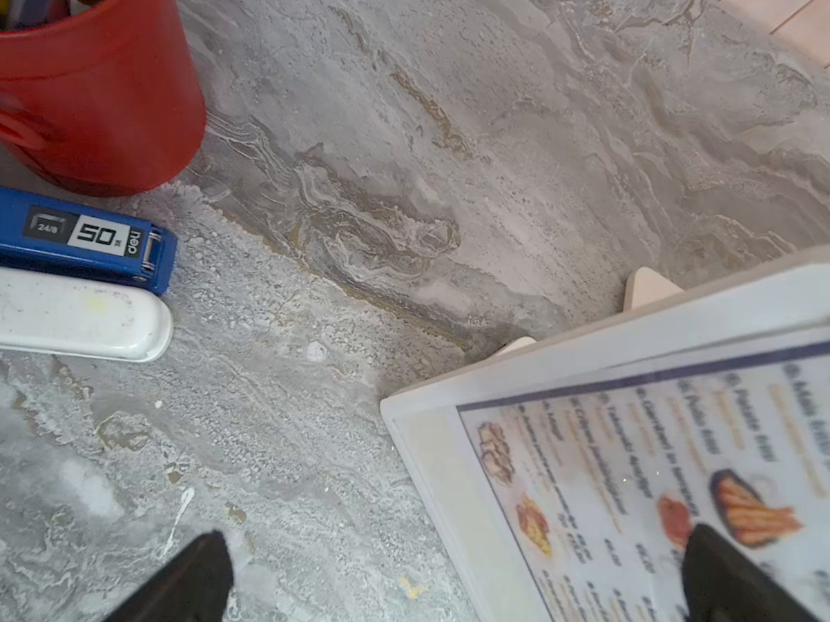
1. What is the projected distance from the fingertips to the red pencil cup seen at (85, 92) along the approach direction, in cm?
approx. 11.3 cm
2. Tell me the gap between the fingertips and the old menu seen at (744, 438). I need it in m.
approx. 0.061 m
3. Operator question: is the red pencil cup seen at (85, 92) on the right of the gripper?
no
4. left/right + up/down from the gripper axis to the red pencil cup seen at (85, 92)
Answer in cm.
13.0 cm left, 7.1 cm up
